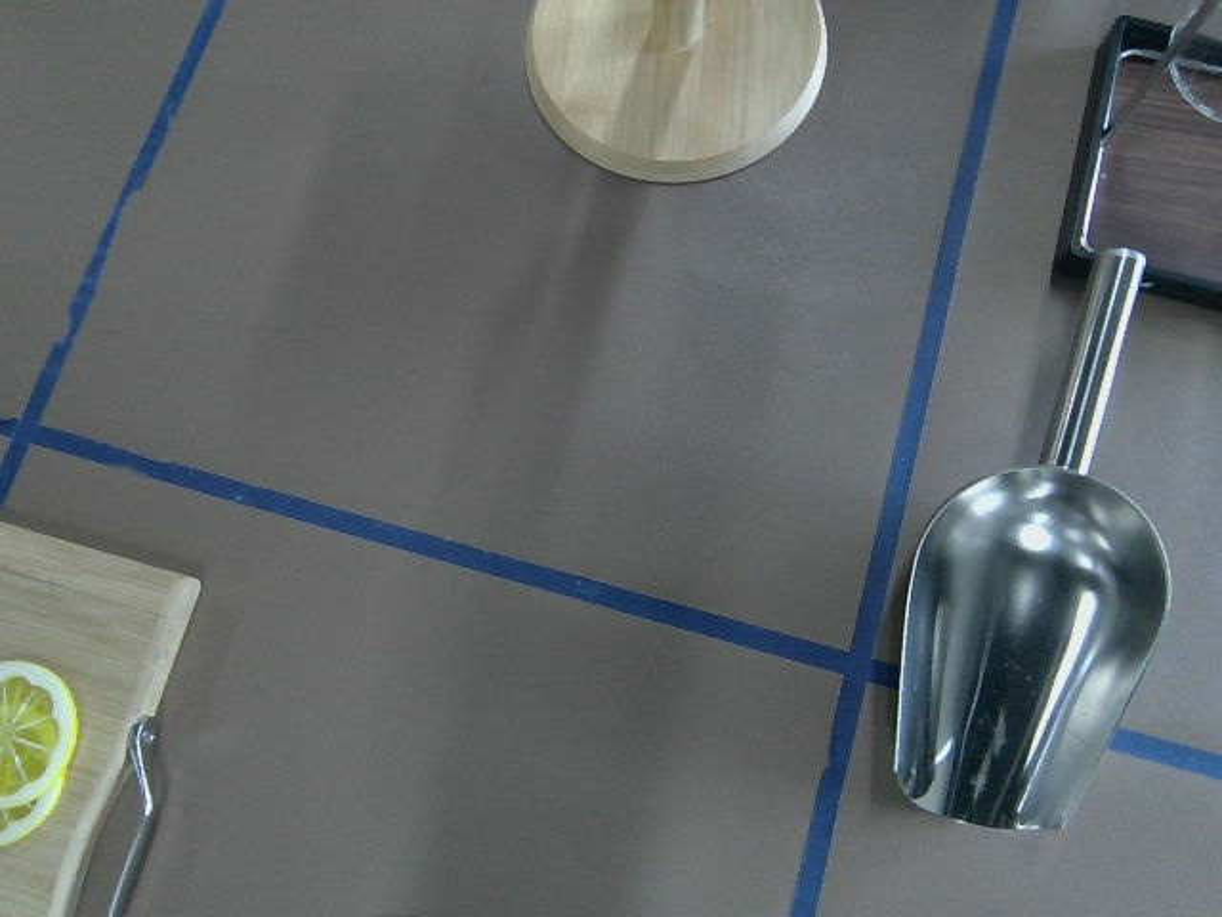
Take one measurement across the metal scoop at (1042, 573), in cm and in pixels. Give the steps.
Actual span ≈ 25.3 cm
Opposite edges: (961, 819), (1137, 290)
Span in pixels = √((1137 − 961)² + (819 − 290)²) = 558 px
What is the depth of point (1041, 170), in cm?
42.7
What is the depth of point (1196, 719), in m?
0.37
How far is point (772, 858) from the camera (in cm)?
36.3
